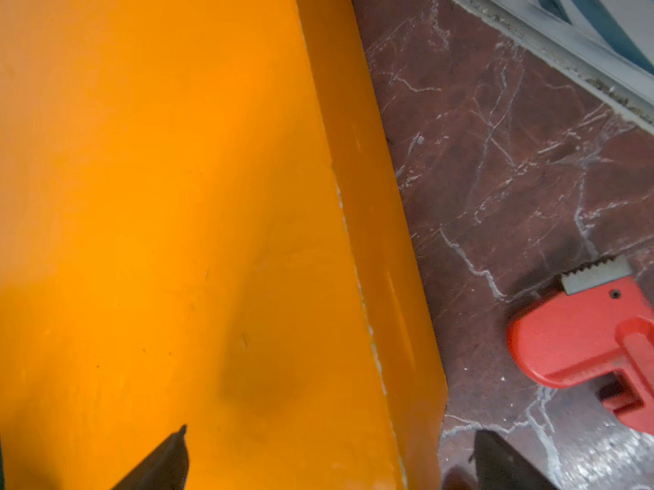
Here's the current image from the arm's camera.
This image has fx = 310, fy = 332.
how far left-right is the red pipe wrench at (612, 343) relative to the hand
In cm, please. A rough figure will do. 13 cm right.
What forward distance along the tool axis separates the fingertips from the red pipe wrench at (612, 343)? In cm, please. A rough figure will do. 5 cm.
